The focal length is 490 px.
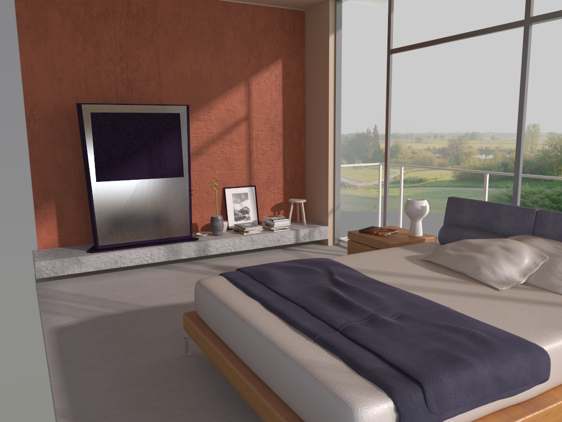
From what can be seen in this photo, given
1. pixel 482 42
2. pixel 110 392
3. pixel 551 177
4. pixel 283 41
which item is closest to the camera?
pixel 110 392

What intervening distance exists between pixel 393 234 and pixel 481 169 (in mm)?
19281

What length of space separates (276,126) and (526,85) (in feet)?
11.0

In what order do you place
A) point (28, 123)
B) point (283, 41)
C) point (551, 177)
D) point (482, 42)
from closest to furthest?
1. point (551, 177)
2. point (28, 123)
3. point (283, 41)
4. point (482, 42)

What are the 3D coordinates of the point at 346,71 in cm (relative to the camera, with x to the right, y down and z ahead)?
(300, -645, 2248)

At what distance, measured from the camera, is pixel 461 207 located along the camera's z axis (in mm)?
4138

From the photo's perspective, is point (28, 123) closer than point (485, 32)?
No

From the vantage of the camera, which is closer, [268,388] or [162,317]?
[268,388]

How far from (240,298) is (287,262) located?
75cm

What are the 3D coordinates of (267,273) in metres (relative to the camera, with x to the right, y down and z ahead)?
(-0.09, 0.41, 3.21)

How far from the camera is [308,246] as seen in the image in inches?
259

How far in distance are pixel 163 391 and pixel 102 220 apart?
279 cm

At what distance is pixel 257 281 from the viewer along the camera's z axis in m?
3.19

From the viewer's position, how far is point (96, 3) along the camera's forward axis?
5362mm

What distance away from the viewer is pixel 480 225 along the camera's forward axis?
3.96 m

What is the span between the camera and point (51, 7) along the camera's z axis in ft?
16.9

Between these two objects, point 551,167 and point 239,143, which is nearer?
point 239,143

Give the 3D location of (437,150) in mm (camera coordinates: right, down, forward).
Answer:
(7144, -2750, 22268)

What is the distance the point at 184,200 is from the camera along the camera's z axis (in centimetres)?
567

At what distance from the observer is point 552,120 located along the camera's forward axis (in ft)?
69.4

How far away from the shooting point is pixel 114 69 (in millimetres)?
5547

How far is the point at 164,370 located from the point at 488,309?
2044mm

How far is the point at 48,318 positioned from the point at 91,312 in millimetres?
343
